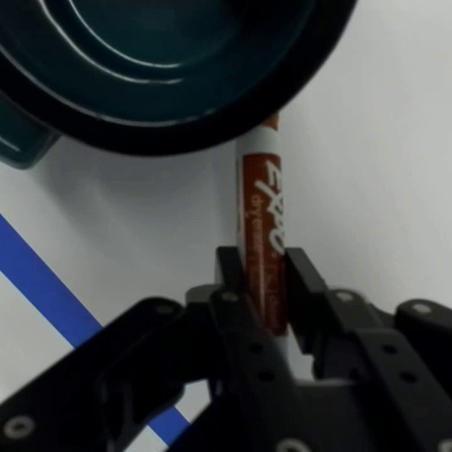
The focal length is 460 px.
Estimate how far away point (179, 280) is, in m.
0.250
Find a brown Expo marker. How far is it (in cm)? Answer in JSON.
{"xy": [262, 201], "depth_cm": 16.0}
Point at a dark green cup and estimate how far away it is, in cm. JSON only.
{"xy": [146, 135], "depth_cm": 12.4}
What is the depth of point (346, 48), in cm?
19.5
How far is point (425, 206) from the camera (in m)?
0.225
